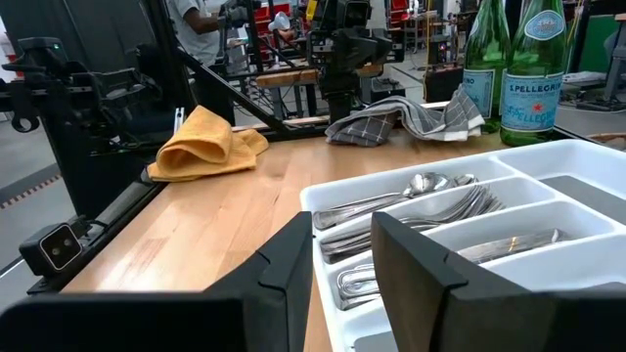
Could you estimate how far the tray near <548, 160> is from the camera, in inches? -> Maybe 17.2 inches.
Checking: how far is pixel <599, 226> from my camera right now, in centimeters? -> That's 28.5 centimeters.
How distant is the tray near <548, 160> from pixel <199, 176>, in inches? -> They're about 22.5 inches apart.
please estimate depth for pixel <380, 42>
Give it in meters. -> It's about 0.501 meters away.
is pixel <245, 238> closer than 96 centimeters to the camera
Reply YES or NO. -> YES
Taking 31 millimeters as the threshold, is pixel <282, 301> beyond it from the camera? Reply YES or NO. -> YES
